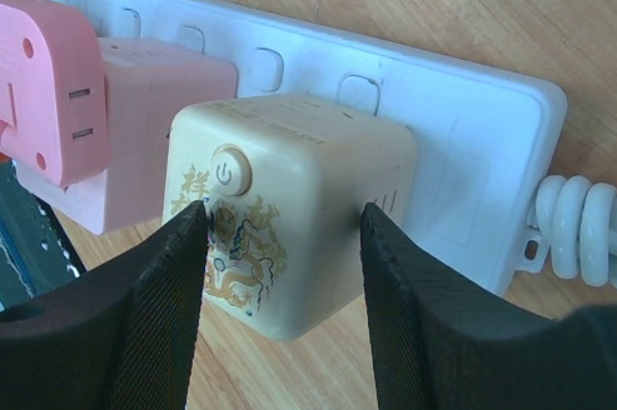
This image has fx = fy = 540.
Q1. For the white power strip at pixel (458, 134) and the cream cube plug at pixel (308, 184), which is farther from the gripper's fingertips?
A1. The white power strip.

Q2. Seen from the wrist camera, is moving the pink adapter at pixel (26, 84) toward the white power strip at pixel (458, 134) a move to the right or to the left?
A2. Right.

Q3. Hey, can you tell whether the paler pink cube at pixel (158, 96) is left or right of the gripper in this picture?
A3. Left.

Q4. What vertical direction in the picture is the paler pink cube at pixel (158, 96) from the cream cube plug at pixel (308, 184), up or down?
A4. Up.

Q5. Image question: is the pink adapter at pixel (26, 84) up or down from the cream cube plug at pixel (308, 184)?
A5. Up.

